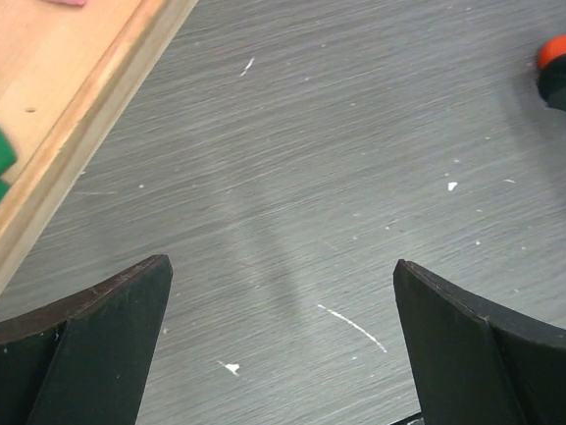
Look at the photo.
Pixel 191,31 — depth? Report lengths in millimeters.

393 millimeters.

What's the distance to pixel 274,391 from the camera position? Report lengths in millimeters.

343 millimeters.

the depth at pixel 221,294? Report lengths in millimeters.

353 millimeters.

